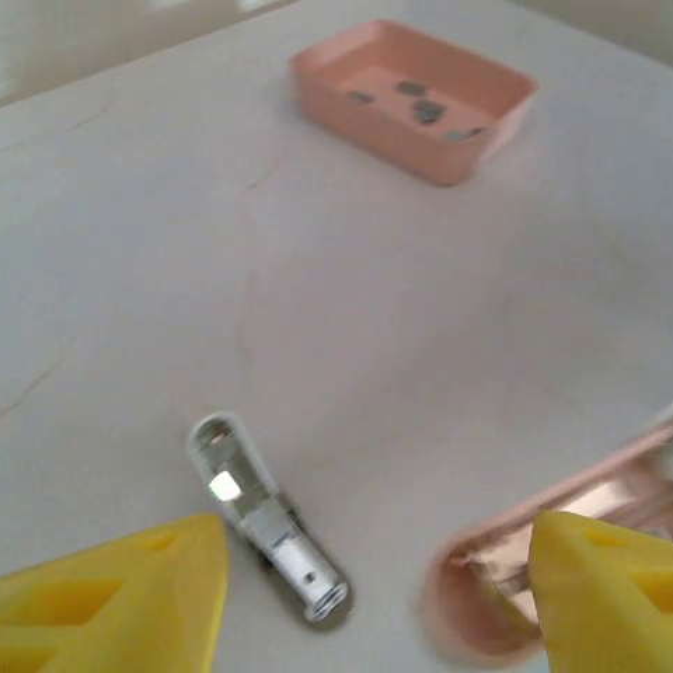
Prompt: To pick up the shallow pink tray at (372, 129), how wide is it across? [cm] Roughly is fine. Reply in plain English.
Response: Close to 19 centimetres.

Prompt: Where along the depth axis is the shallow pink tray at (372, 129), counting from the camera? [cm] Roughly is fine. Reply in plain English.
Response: 44 centimetres or so.

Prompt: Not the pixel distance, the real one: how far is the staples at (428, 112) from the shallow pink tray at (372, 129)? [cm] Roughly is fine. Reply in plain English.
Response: About 8 centimetres, straight-line.

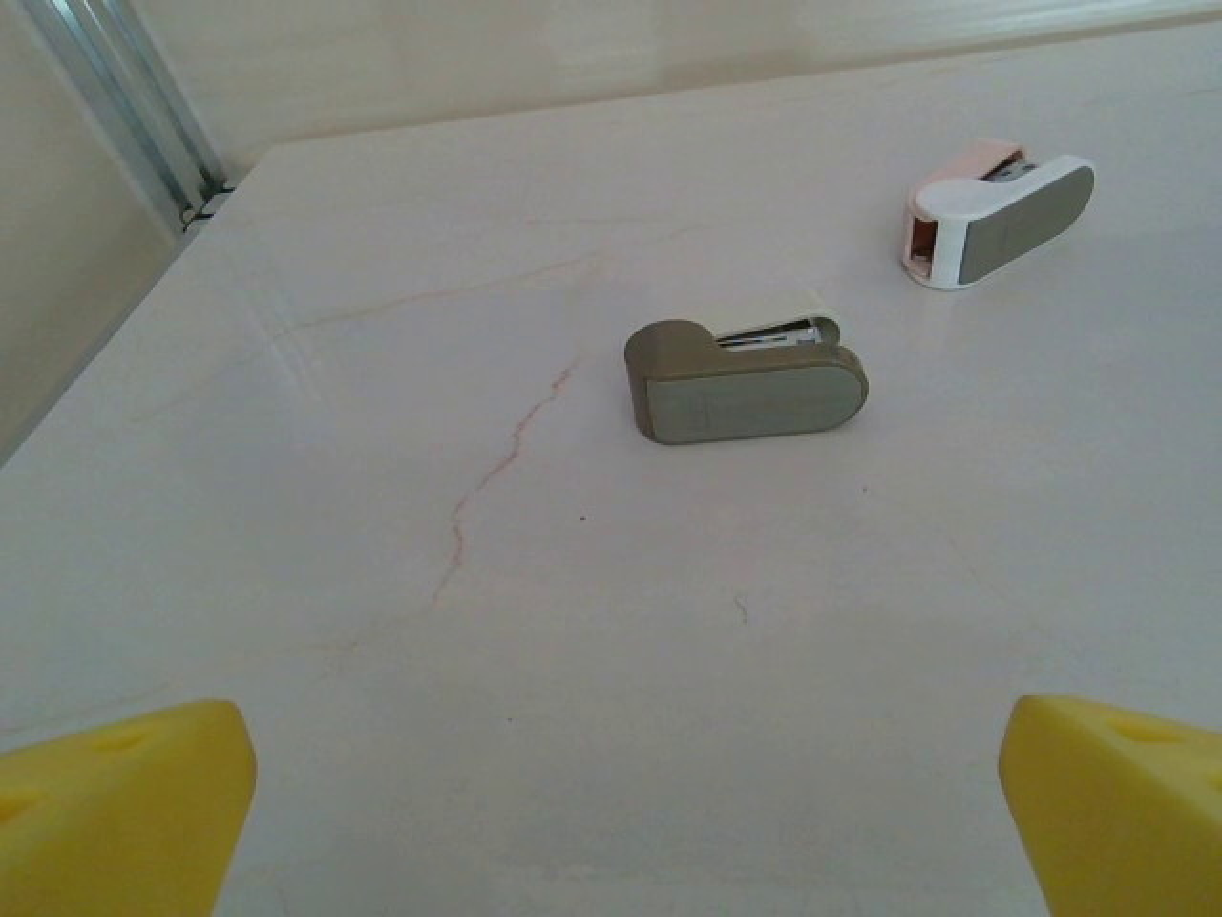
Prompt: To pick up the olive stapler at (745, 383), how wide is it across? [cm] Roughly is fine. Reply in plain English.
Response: Close to 3 centimetres.

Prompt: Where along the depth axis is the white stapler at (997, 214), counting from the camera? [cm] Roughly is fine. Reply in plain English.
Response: 24 centimetres or so.

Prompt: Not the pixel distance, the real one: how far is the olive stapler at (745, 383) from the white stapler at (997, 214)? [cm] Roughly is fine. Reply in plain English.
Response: About 11 centimetres, straight-line.

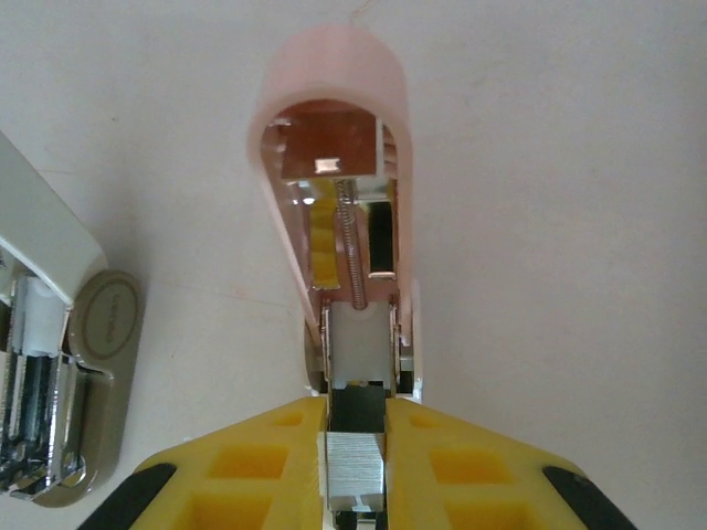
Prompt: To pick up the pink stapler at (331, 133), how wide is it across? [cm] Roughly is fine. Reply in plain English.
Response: Close to 2 centimetres.

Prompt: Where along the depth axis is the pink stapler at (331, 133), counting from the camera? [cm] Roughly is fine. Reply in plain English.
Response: 6 centimetres or so.

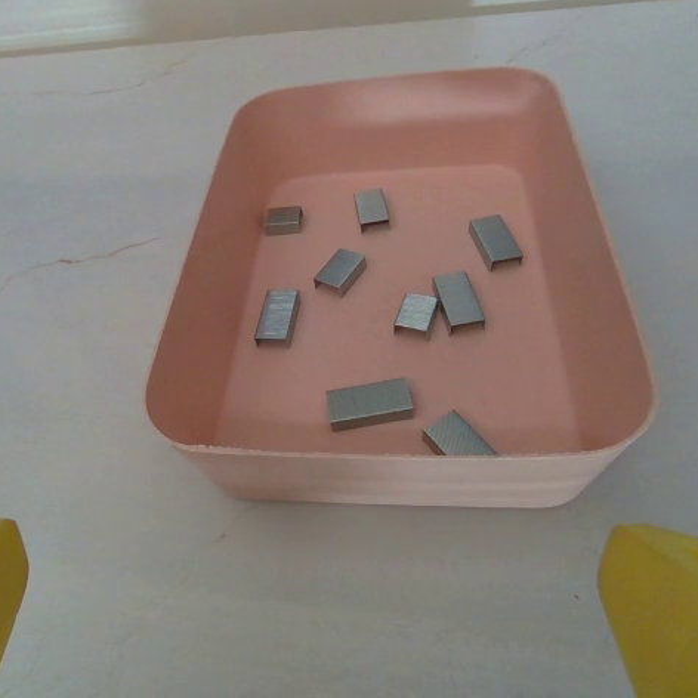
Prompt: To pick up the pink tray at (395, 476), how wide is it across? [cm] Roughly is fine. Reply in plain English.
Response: Close to 13 centimetres.

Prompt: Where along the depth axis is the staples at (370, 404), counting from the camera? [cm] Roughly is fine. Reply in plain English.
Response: 19 centimetres or so.

